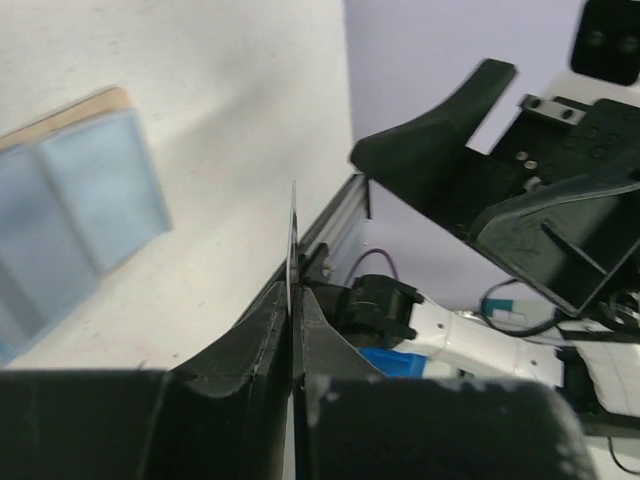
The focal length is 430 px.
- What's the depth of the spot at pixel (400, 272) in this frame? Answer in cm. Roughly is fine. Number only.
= 88
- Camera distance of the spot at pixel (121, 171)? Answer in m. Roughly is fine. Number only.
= 0.28
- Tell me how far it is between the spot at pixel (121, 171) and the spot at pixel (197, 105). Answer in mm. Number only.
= 99
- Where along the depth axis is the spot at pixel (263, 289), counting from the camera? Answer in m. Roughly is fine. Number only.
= 0.49
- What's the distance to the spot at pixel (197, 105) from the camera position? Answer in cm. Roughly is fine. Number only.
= 35
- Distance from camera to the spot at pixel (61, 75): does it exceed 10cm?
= Yes
